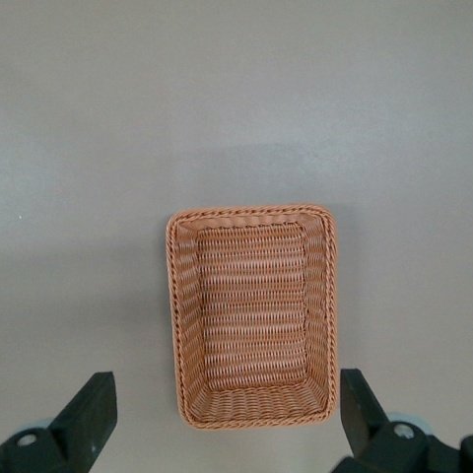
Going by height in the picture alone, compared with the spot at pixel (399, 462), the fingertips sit higher.
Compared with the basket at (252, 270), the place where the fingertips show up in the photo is lower.
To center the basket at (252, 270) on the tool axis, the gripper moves 1.4 cm to the right and 4.4 cm down.
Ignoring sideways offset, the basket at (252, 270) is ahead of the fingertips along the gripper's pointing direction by 44.5 cm.
